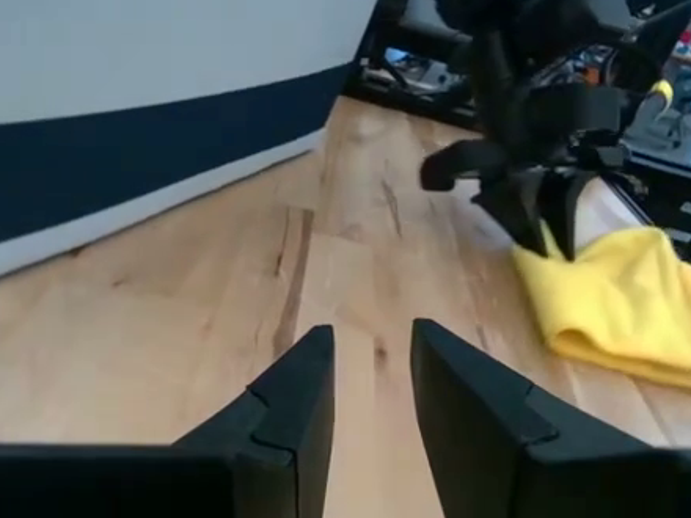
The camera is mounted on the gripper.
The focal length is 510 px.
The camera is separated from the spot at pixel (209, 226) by 34 centimetres.
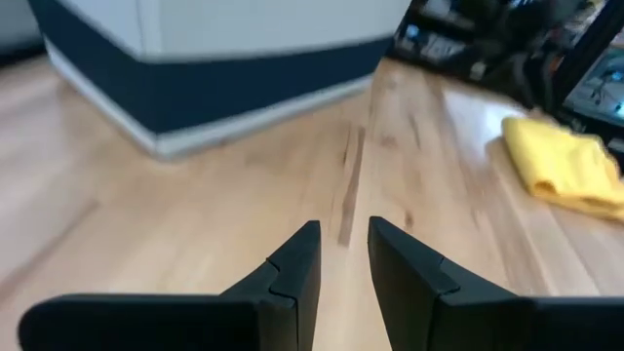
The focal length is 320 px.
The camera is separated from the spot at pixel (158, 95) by 21 centimetres.
